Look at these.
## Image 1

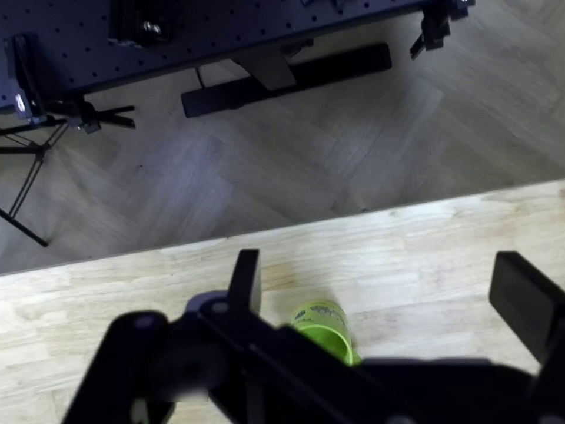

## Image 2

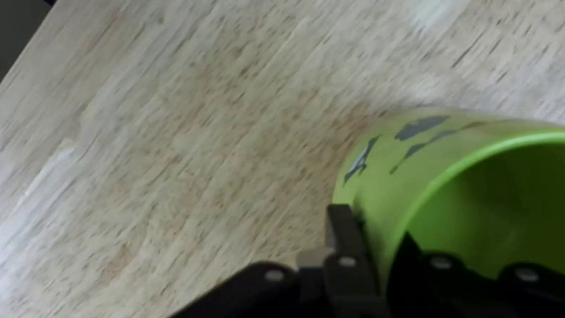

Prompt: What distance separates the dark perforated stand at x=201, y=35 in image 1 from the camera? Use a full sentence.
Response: From the lens, the dark perforated stand at x=201, y=35 in image 1 is about 22.3 inches away.

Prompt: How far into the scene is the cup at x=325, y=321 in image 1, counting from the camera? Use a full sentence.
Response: Along the camera's viewing axis, the cup at x=325, y=321 in image 1 is 21.0 inches out.

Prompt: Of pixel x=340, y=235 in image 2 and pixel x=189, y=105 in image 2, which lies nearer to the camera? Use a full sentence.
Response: Comparing how far pixel x=340, y=235 in image 2 and pixel x=189, y=105 in image 2 are from the camera, the nearer is pixel x=340, y=235 in image 2.

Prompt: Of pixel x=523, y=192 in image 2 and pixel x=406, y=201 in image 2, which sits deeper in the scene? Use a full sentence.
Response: Checking pixel x=523, y=192 in image 2 against pixel x=406, y=201 in image 2, the farther from the camera turns out to be pixel x=523, y=192 in image 2.

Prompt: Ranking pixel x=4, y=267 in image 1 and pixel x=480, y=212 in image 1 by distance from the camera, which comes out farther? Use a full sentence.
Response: Of pixel x=4, y=267 in image 1 and pixel x=480, y=212 in image 1, the one farther from the camera is pixel x=4, y=267 in image 1.

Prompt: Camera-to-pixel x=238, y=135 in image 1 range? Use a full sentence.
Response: From where the picture was taken, pixel x=238, y=135 in image 1 is about 52.2 inches away.

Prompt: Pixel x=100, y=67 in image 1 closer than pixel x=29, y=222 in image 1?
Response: yes

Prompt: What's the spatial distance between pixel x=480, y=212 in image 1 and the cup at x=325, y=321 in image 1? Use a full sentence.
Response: Between pixel x=480, y=212 in image 1 and the cup at x=325, y=321 in image 1, the distance is 10.0 inches.

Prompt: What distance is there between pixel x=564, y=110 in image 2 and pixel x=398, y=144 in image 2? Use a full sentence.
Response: The actual distance between pixel x=564, y=110 in image 2 and pixel x=398, y=144 in image 2 is close to 3.9 inches.

